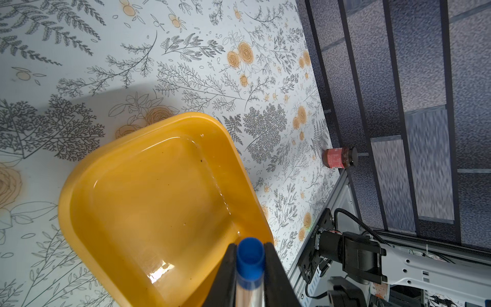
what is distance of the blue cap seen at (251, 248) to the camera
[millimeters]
83mm
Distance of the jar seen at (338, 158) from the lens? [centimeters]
49.3cm
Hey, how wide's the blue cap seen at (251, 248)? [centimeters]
1.3cm
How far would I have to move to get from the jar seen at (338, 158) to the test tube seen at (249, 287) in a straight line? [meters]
0.489m
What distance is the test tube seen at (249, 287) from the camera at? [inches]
3.2in
